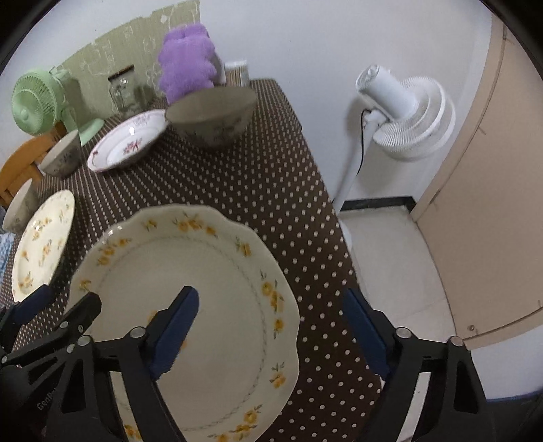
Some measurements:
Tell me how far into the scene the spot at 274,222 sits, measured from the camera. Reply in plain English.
The spot at 274,222 lies at roughly 20.1 centimeters from the camera.

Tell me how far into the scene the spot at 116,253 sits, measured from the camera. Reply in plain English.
The spot at 116,253 lies at roughly 16.0 centimeters from the camera.

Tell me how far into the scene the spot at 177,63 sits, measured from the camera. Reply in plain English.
The spot at 177,63 lies at roughly 31.1 centimeters from the camera.

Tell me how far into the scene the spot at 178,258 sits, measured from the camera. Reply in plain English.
The spot at 178,258 lies at roughly 16.8 centimeters from the camera.

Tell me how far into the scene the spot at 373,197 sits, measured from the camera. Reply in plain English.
The spot at 373,197 lies at roughly 101.3 centimeters from the camera.

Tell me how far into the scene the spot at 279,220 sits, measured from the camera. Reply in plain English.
The spot at 279,220 lies at roughly 20.2 centimeters from the camera.

